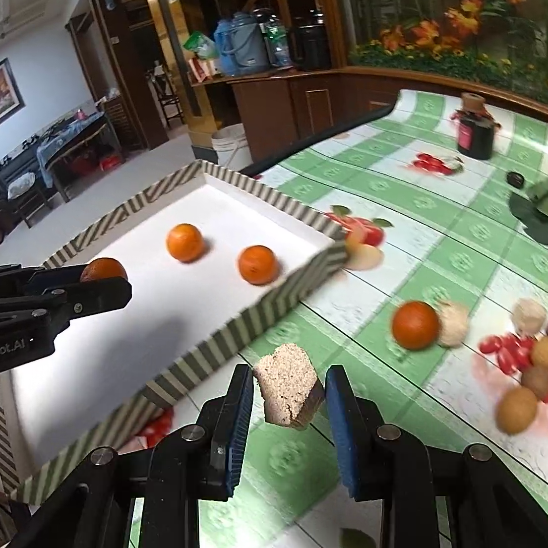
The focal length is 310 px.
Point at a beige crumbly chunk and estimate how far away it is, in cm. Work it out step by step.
Pixel: (293, 394)
Edges: (261, 394), (318, 379)
Span in pixels = √((318 - 261)² + (394 - 379)²) = 59 px
Physical span ≈ 2.2 cm
Distance = focal length × physical span / span in pixels = 310 × 2.2 / 59 = 11.6 cm
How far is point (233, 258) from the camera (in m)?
0.266
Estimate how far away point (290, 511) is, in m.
0.134
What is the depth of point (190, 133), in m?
2.100
